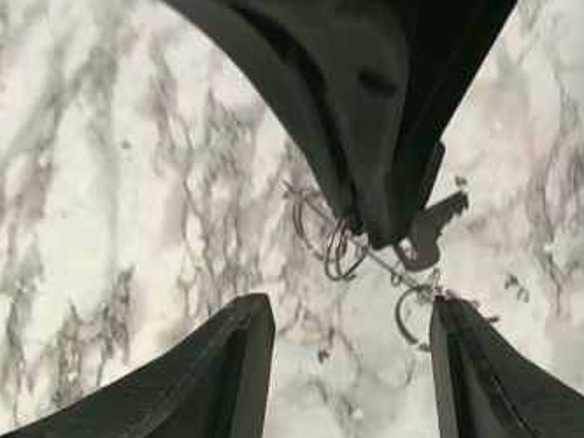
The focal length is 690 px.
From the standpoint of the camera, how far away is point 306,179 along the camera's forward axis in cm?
51.2

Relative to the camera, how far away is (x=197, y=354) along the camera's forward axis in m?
0.108

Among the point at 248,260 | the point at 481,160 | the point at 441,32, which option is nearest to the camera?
the point at 441,32

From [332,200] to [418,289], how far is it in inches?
11.32

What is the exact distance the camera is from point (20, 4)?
67.4 cm

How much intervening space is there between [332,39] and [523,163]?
375mm

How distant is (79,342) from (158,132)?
17.4 cm

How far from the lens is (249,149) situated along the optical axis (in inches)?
21.14

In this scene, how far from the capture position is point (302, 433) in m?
0.458

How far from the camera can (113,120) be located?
594 mm

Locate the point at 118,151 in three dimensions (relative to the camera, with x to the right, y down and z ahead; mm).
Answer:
(-139, -55, 582)

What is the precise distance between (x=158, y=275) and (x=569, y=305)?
0.298 metres

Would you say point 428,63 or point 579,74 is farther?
point 579,74

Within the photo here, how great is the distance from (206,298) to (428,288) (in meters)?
0.165

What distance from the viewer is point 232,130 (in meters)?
0.548

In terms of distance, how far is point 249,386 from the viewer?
5.07 inches

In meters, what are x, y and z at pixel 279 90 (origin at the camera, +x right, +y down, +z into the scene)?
(-0.002, -0.027, 0.147)

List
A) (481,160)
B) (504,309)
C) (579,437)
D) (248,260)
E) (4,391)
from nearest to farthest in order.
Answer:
(579,437) → (504,309) → (481,160) → (248,260) → (4,391)

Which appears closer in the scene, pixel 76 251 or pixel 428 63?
pixel 428 63

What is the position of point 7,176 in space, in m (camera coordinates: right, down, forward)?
(-0.238, -0.036, 0.616)

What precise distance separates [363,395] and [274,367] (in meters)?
0.067

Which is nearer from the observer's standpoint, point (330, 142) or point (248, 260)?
point (330, 142)

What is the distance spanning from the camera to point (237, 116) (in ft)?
1.805
